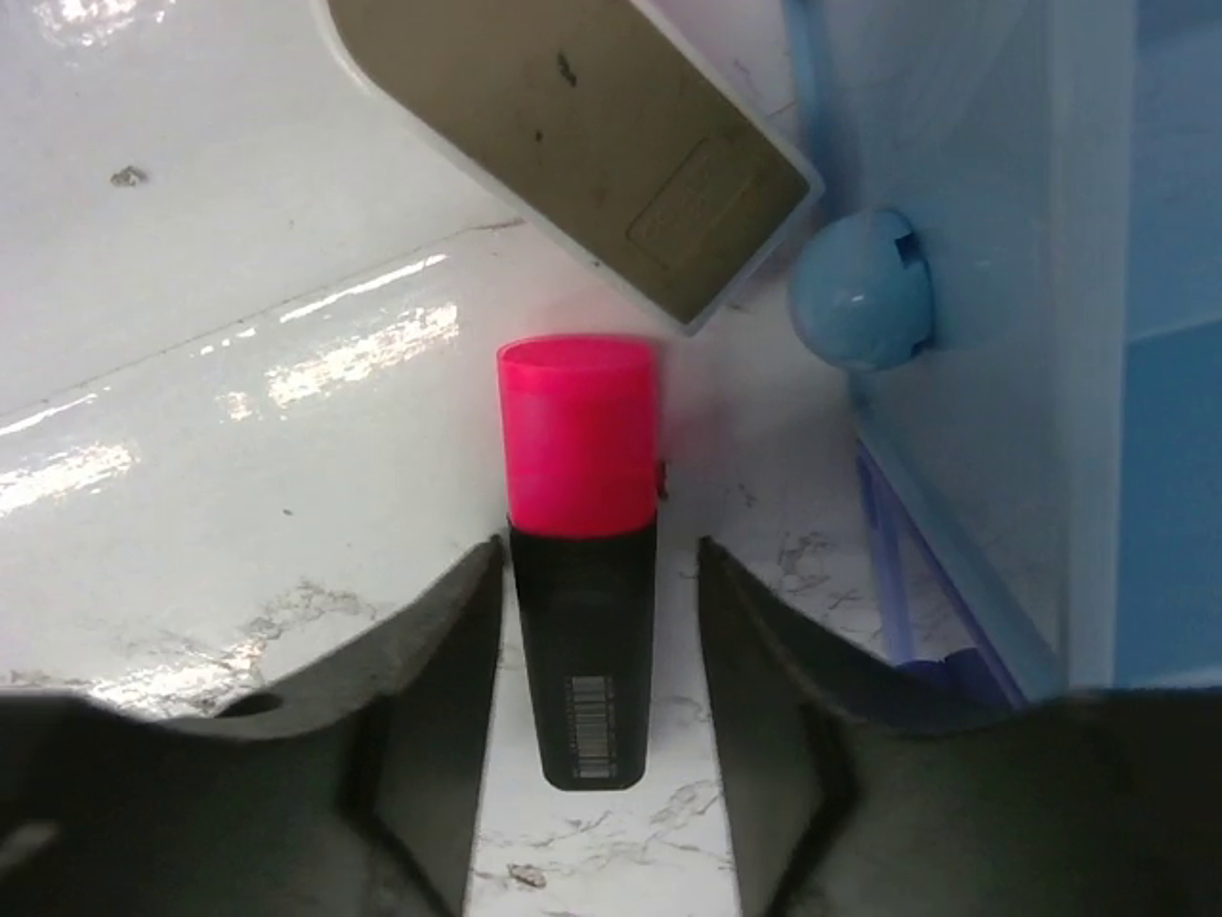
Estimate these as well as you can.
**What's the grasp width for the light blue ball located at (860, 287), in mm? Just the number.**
16

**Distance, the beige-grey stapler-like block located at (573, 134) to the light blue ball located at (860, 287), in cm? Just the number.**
3.7

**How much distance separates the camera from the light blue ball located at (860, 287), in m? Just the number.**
0.086

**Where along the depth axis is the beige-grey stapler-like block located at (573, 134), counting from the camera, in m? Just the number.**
0.084

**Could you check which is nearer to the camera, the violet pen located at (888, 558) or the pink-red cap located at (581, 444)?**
pink-red cap

